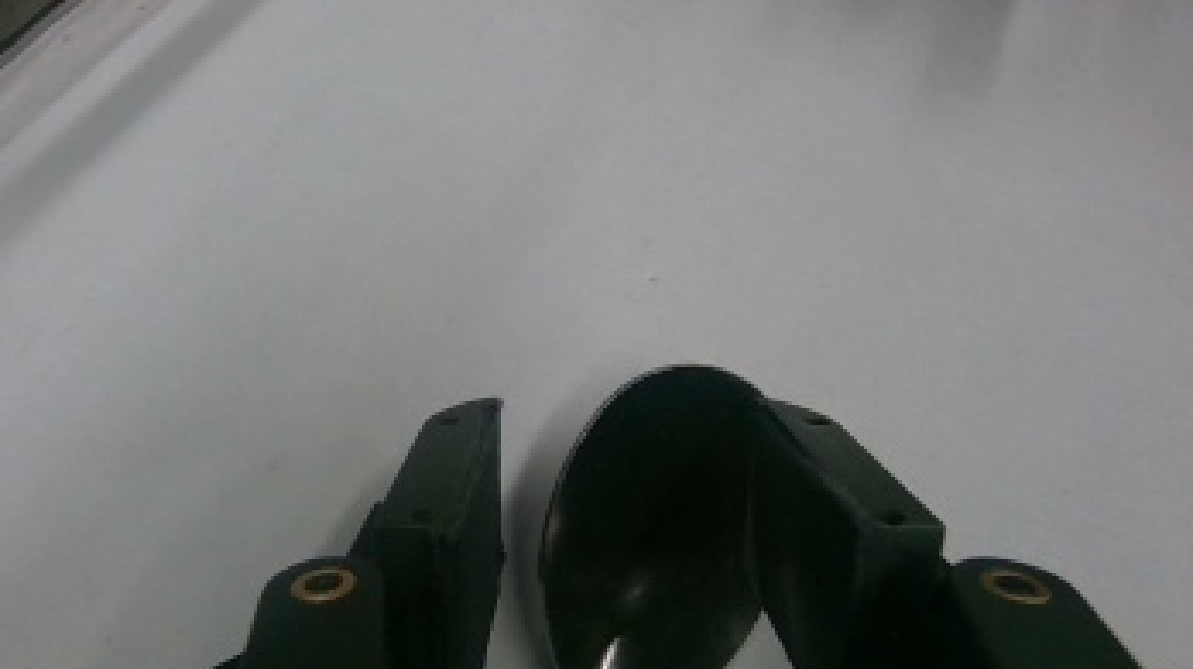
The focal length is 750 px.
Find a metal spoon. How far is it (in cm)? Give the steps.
Location: (653, 605)
Edges: (546, 593), (755, 596)
Size in the image = √((755 - 546)² + (596 - 593)²) = 209 px
True size ≈ 2.6 cm
Depth = focal length · true size / size in the image = 750 · 2.6 / 209 = 9.3 cm
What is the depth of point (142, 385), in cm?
11.7
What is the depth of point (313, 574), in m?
0.07
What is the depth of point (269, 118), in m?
0.14
